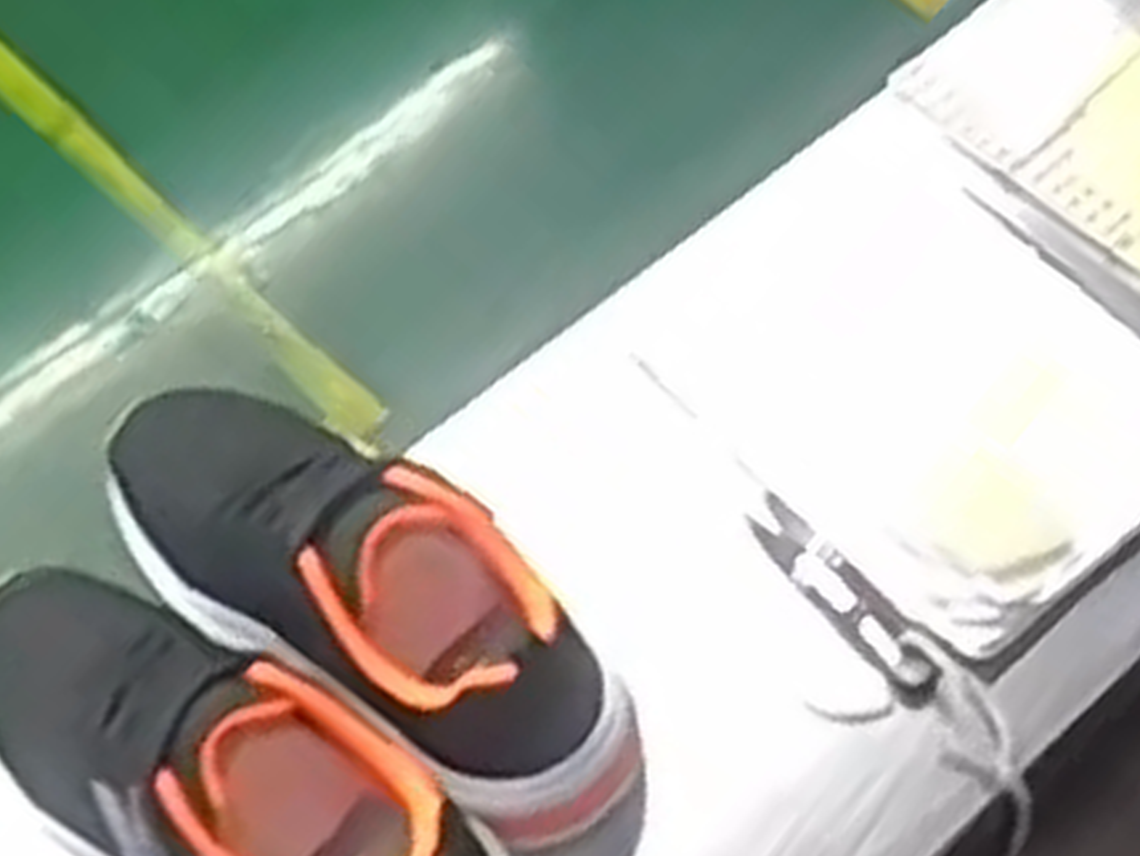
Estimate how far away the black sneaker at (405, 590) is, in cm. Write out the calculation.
Edge pixels: (123, 417), (640, 779)
True span across the line of sight ~ 22.7 cm
Apparent span = sqrt((640 - 123)**2 + (779 - 417)**2) = 631 px
Focal length ~ 2000 px
Distance = focal length * true span / apparent span = 2000 * 22.7 / 631 = 71.9 cm
